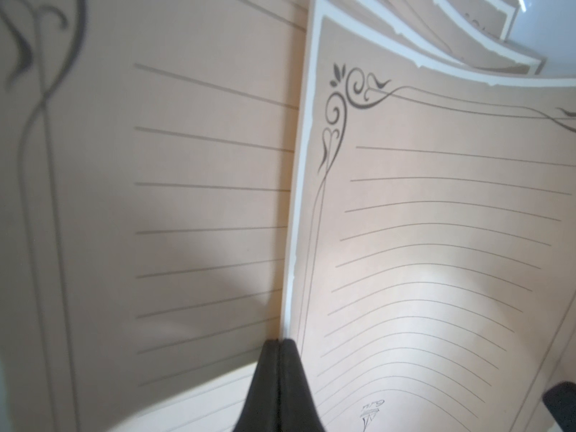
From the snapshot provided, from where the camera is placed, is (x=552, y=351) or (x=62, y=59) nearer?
(x=62, y=59)

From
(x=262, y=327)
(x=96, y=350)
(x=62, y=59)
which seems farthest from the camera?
(x=262, y=327)

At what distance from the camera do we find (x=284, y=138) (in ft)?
0.25

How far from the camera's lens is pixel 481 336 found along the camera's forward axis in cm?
14.4

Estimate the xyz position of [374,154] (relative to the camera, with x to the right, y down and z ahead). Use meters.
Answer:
(0.034, -0.023, 0.098)

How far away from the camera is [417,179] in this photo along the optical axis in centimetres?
11.4

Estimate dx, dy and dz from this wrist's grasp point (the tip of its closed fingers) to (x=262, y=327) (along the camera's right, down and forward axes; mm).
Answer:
(-7, -9, 0)

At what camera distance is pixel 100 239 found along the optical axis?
0.06 metres

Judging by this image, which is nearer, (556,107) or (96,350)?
(96,350)

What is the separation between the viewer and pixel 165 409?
8.3 cm

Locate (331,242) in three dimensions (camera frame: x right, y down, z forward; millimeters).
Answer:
(18, 10, 103)

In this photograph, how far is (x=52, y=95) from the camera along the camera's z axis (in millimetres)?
45

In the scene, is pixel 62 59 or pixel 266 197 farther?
pixel 266 197

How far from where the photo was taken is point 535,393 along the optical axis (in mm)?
133

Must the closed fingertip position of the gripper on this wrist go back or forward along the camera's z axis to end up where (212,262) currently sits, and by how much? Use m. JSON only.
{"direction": "back", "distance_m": 0.019}

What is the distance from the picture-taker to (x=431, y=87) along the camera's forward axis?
10.2cm

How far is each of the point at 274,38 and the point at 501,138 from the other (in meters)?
0.12

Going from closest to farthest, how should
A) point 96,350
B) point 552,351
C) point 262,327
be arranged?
point 96,350 → point 262,327 → point 552,351

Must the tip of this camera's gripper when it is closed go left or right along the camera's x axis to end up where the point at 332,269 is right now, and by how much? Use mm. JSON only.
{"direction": "right", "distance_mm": 23}

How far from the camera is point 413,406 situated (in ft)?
0.57

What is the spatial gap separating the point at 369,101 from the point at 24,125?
9.5 cm

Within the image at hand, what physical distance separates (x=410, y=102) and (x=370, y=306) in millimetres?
94

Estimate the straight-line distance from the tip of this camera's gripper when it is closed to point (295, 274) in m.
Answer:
0.03

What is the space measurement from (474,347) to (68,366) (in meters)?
0.19

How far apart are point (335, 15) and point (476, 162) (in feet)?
0.33

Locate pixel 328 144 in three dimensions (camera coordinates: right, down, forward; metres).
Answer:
(0.014, -0.024, 0.087)

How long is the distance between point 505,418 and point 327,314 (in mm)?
127
